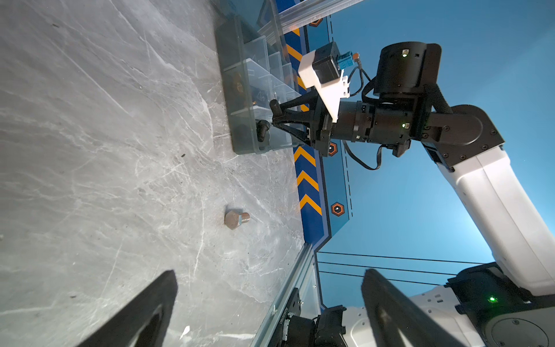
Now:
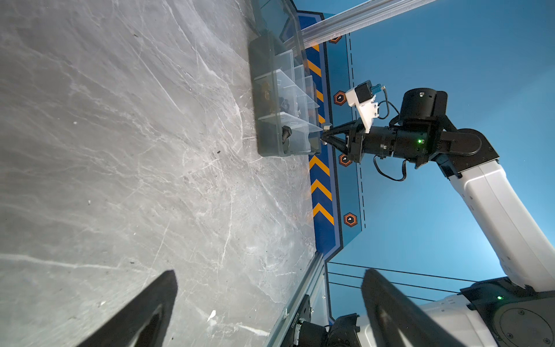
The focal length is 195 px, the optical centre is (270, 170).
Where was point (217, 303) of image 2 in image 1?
[190, 318]
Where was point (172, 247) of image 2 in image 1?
[128, 270]
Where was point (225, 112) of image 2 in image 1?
[188, 110]
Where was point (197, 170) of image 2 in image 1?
[156, 178]
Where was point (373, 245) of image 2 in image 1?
[360, 232]
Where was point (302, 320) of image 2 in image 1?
[290, 315]
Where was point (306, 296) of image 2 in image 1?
[295, 289]
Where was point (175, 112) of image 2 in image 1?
[120, 116]
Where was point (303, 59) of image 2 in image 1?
[282, 45]
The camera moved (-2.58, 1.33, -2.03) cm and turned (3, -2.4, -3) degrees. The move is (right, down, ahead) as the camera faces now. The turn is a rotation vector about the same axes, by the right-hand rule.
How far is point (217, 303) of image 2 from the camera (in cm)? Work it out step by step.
In image 1: (190, 318)
Lens distortion: small, but non-square pixels can throw off triangulation
Depth by eye ~ 24.3 cm
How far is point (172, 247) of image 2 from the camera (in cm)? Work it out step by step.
In image 1: (128, 270)
Lens distortion: small, but non-square pixels can throw off triangulation
Depth by eye ~ 19.4 cm
